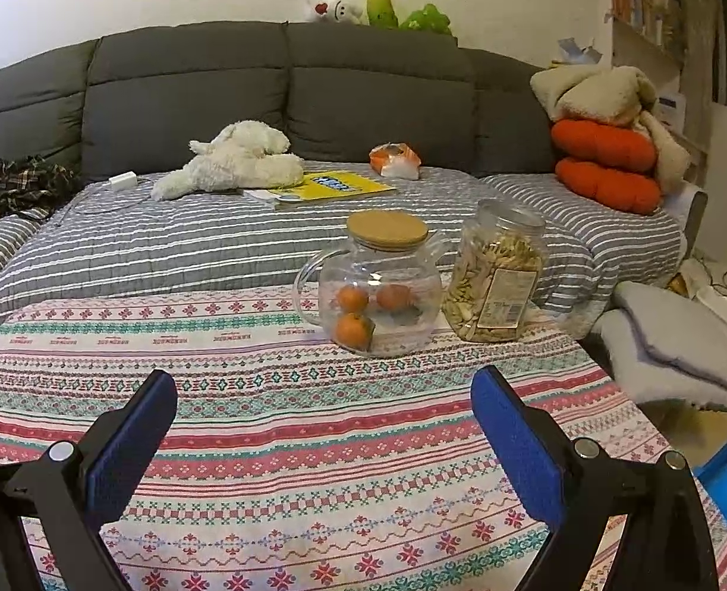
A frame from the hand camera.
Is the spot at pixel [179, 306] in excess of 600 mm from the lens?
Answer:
No.
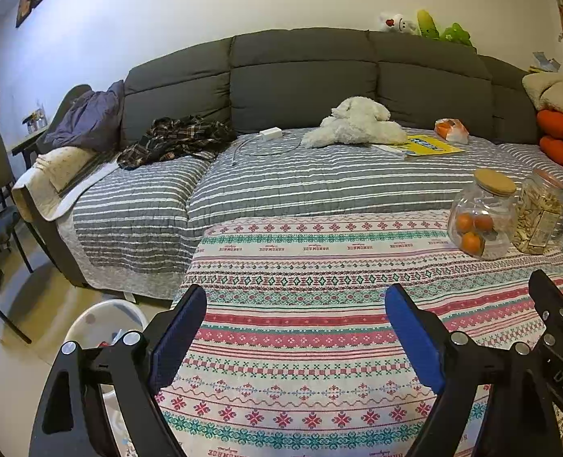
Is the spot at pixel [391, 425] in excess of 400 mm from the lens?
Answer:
No.
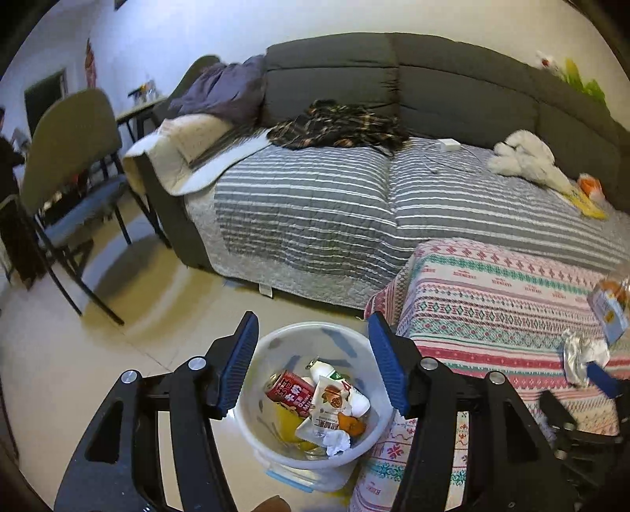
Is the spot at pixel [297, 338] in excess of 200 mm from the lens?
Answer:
Yes.
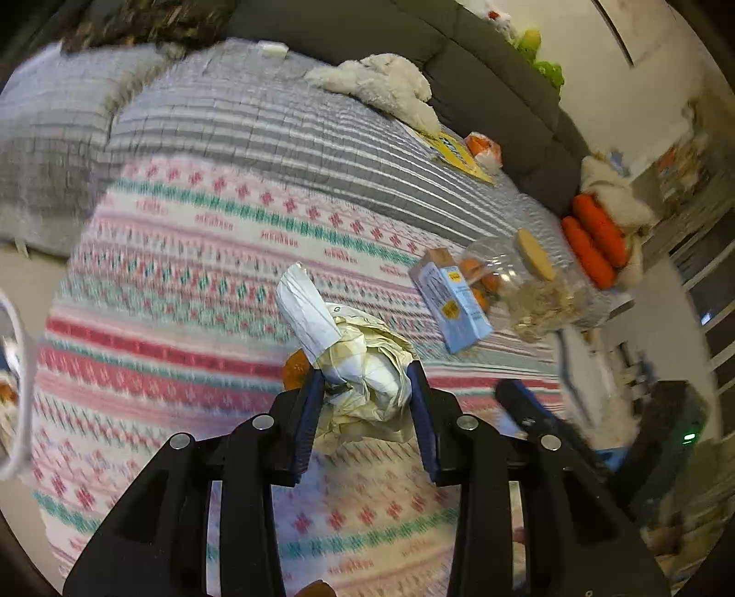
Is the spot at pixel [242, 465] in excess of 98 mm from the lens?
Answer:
No.
